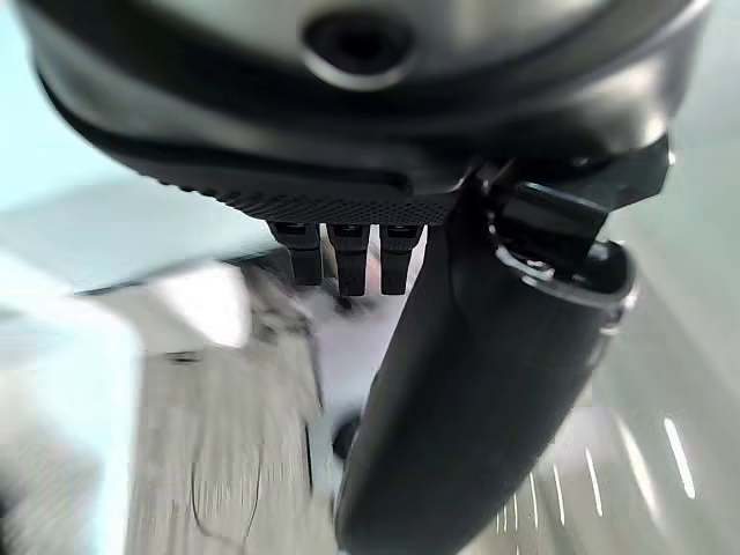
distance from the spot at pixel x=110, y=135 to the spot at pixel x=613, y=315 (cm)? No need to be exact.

approximately 10 cm

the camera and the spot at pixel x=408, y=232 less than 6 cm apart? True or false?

false

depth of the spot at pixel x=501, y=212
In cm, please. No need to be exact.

approximately 8 cm

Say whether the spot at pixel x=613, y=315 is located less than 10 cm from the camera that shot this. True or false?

true

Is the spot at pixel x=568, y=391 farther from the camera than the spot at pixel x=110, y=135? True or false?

true

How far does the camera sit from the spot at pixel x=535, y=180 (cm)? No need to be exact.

approximately 7 cm

